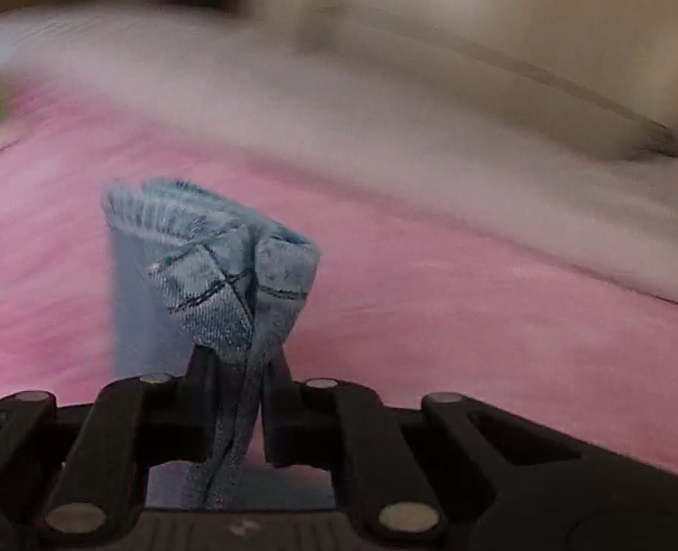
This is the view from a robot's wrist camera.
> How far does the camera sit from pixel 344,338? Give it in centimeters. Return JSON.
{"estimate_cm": 48.0}
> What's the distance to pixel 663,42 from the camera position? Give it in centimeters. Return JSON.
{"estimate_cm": 184.8}
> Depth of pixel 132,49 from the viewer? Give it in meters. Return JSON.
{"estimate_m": 0.771}
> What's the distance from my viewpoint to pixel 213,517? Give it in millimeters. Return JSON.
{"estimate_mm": 65}
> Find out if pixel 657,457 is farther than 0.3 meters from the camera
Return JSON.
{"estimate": true}
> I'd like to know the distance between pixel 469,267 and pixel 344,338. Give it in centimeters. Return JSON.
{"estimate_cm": 29.0}
